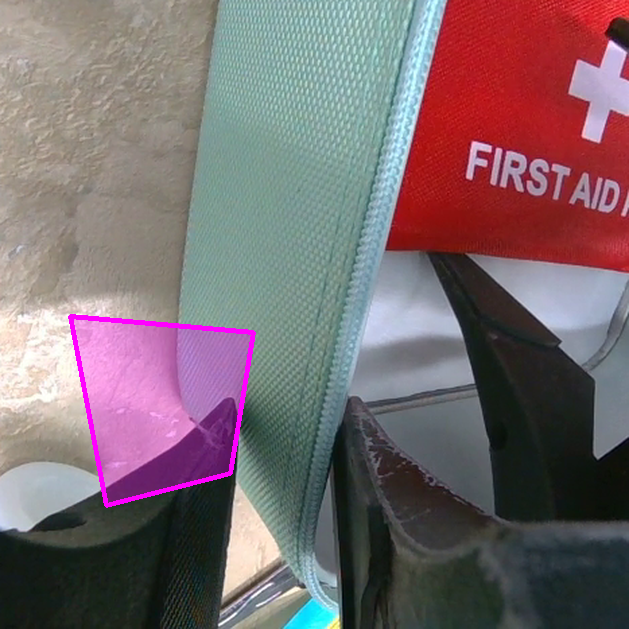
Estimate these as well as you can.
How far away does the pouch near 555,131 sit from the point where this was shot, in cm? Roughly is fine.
20

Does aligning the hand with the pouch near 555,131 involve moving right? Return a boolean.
True

